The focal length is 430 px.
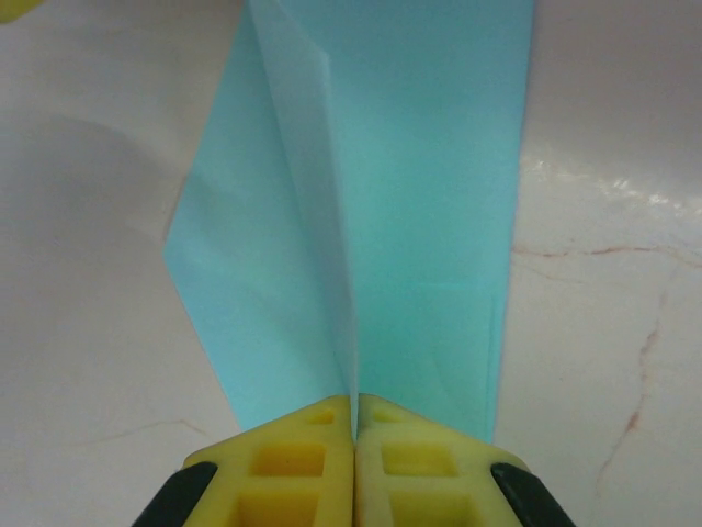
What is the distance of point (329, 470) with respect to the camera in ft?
0.20

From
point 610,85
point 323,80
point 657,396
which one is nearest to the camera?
point 657,396

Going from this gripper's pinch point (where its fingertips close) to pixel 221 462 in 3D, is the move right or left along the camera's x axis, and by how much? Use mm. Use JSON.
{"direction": "left", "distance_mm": 21}

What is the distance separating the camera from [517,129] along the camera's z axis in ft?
0.34

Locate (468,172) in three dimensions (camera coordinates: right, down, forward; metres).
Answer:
(0.029, -0.022, 0.105)

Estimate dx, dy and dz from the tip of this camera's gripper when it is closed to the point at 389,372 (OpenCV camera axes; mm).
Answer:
(8, -9, 4)

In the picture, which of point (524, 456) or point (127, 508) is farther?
point (127, 508)

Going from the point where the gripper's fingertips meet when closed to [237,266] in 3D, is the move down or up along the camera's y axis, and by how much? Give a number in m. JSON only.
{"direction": "up", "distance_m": 0.033}

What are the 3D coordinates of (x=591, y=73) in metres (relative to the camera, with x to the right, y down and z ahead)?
(0.059, -0.047, 0.104)

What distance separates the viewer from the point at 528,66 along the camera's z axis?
109 millimetres

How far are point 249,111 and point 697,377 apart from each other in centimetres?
13.1

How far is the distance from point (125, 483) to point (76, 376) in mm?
37

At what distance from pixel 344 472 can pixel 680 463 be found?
6.3cm

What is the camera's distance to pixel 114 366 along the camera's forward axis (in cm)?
12.4

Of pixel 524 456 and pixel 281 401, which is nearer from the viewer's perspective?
pixel 524 456

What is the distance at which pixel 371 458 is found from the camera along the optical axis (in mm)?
66

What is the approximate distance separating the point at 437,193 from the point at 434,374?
0.04 meters

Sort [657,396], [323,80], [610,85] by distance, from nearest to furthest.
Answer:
[657,396], [610,85], [323,80]

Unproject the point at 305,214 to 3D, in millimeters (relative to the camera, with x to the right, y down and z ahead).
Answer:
(-12, -13, 119)

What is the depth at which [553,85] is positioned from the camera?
106 mm

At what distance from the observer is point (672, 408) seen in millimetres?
80

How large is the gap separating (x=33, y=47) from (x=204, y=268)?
0.15 m

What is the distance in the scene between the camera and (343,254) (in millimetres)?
110

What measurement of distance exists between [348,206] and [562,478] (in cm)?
7.6

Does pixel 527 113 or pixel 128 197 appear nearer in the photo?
pixel 527 113

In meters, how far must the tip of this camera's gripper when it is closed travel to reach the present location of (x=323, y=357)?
0.02

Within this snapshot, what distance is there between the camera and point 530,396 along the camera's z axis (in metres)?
0.09
